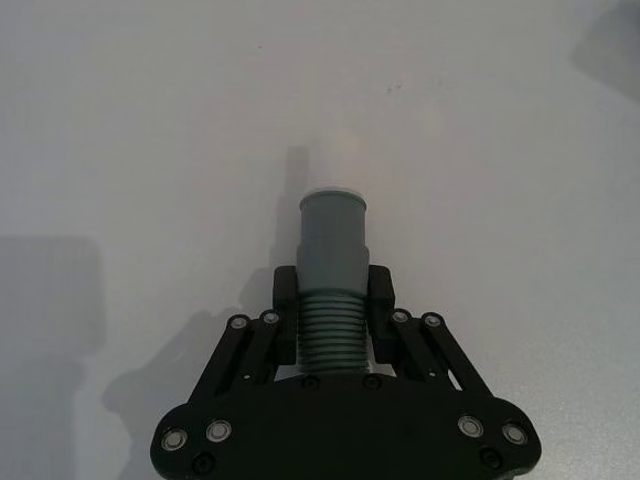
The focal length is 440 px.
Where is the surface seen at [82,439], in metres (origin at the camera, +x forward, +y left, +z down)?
(0.151, 0.083, 0.070)

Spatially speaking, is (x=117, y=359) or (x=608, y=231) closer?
(x=117, y=359)

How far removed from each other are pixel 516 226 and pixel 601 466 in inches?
3.99

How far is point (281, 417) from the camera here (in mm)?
104

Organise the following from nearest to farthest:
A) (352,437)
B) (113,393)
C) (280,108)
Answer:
(352,437)
(113,393)
(280,108)

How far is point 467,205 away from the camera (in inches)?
8.01

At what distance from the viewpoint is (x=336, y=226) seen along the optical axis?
169 millimetres

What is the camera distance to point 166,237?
0.587ft

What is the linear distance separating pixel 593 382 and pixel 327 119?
16.4 centimetres

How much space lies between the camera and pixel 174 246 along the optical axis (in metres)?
0.178

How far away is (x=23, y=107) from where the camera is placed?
0.634 ft

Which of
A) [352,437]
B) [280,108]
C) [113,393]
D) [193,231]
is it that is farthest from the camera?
[280,108]

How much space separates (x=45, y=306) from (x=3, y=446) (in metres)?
0.048

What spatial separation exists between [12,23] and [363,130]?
184 mm

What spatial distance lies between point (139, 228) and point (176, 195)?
0.021 metres

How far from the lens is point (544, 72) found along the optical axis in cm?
24.0

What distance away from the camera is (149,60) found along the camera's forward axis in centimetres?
21.0

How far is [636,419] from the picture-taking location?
177 mm

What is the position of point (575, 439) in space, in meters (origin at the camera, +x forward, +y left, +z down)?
(0.171, -0.100, 0.079)

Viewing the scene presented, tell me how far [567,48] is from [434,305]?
181 mm

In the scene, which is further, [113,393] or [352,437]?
[113,393]

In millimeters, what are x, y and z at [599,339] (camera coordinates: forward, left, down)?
(188, -121, 43)

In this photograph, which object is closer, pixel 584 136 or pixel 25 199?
pixel 25 199
